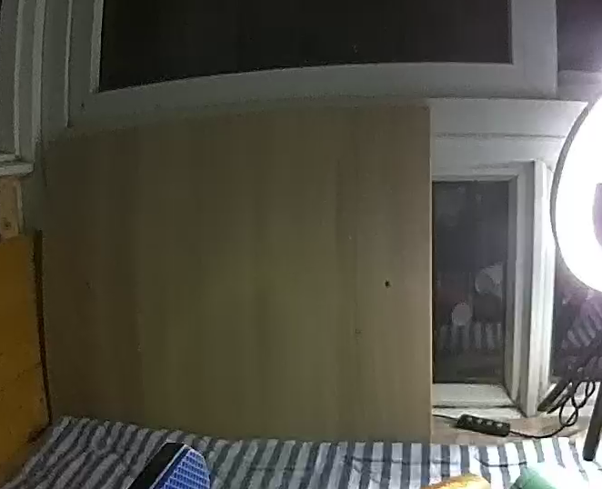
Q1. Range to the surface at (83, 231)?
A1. 76.7 centimeters

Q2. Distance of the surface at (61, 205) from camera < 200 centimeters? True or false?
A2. true

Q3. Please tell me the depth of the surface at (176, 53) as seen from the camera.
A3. 77.0 centimeters

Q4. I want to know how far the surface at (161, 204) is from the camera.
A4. 73.1 centimeters

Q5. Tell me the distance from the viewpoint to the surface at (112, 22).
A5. 79.2 centimeters

